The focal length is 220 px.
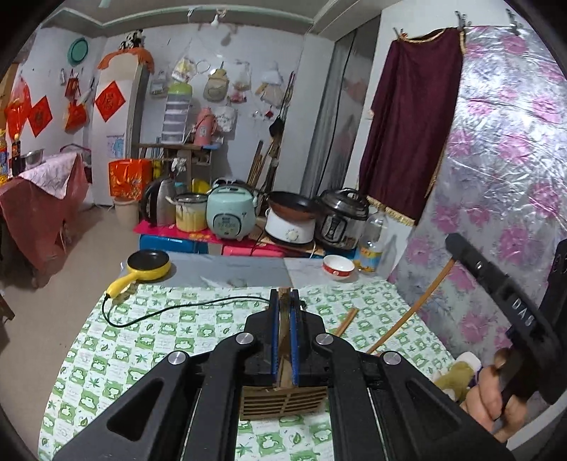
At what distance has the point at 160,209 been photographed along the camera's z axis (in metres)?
0.87

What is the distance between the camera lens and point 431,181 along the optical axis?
0.62 m

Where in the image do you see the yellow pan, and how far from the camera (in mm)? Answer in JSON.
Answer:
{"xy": [148, 264], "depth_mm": 582}

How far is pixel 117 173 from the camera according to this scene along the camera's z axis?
140.2cm

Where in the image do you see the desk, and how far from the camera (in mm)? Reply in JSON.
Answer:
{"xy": [142, 340], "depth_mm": 362}

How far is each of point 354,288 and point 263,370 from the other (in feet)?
2.34

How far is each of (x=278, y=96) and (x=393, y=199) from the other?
1.77 metres

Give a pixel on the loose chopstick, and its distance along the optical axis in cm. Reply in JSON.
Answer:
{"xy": [346, 321], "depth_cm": 30.1}

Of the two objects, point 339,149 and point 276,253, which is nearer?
point 276,253

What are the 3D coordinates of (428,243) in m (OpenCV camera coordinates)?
(0.509, 0.006, 0.649)

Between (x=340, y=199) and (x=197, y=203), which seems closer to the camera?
(x=197, y=203)

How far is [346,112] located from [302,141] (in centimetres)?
62.3

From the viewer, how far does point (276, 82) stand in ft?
6.01

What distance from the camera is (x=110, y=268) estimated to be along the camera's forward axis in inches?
45.15

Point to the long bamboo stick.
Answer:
(411, 312)

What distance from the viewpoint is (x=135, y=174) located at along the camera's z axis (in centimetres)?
144.9

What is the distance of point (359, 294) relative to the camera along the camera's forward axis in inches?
27.28

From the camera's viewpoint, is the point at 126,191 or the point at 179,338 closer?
the point at 179,338

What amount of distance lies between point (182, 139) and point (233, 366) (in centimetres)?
212.9

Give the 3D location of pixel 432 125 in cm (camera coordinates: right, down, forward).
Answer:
(54.6, -43.0, 58.0)

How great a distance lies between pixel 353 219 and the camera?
0.94m
